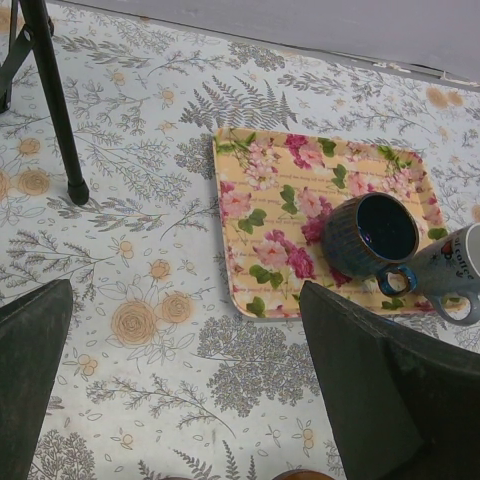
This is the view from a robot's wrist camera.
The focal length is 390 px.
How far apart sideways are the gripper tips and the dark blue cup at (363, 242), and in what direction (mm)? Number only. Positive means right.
162
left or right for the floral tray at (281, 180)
right
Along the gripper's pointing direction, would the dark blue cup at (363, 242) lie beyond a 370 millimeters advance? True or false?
False
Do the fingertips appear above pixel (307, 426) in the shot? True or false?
True
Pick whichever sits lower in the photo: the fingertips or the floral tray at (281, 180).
The fingertips
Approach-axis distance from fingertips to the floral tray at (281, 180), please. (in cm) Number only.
25.9
